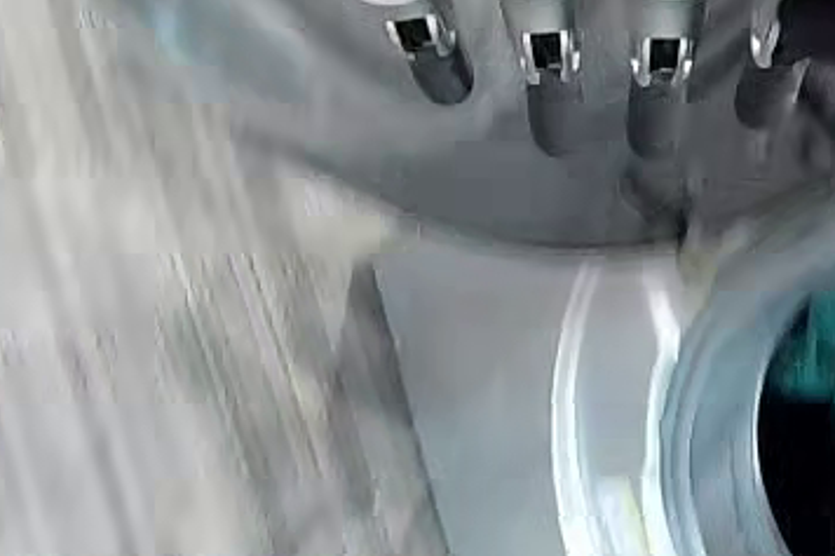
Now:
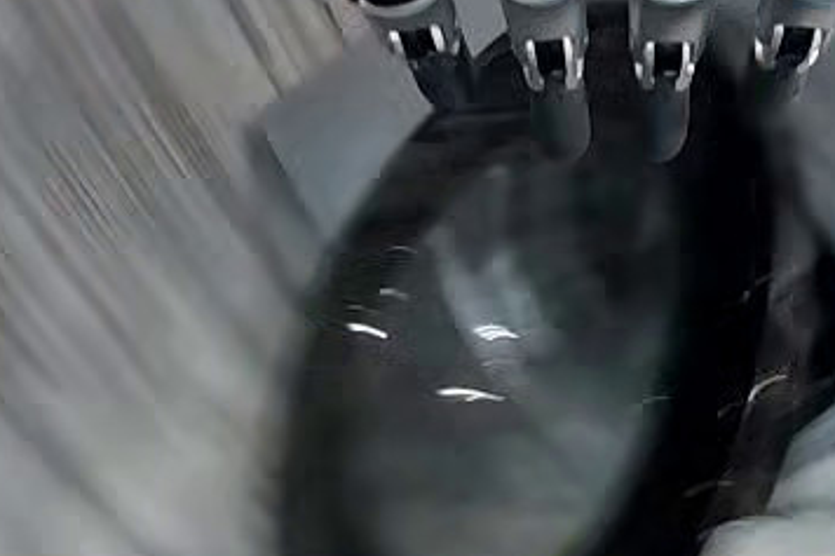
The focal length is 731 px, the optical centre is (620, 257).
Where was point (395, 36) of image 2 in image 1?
on the gripper
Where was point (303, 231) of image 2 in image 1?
[396, 449]
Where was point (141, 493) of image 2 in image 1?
out of view
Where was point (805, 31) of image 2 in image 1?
on the gripper
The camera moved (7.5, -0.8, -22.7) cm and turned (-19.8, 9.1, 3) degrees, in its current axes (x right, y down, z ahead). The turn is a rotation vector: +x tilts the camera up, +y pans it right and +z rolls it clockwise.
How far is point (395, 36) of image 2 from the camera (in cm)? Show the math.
Same point in image 1: it moves with the camera, so can't triangulate
Depth by eye ≈ 13.5 cm
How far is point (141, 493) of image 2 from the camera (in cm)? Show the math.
Same point in image 1: out of view, so can't triangulate
Depth by eye ≈ 66.5 cm
